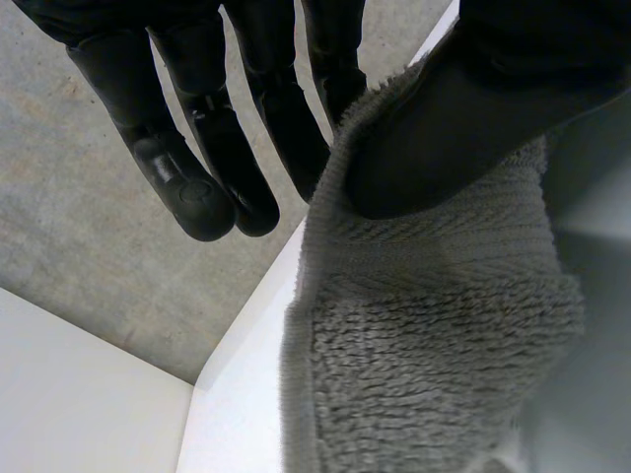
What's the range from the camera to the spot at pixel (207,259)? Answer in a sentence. Relative to the camera, the spot at pixel (207,259) sits at a depth of 25.8 in.
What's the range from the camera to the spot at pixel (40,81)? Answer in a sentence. Relative to the camera, the spot at pixel (40,81) sits at a depth of 22.2 in.
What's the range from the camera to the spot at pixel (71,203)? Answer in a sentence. Relative to the camera, the spot at pixel (71,203) sits at a depth of 23.7 in.
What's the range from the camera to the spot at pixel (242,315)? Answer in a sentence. Relative to the camera, the spot at pixel (242,315) sits at a depth of 25.7 in.
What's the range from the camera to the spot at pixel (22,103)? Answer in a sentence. Relative to the camera, the spot at pixel (22,103) sits at a depth of 22.2 in.
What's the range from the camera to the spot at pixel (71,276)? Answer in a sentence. Relative to the camera, the spot at pixel (71,276) sits at a depth of 24.4 in.
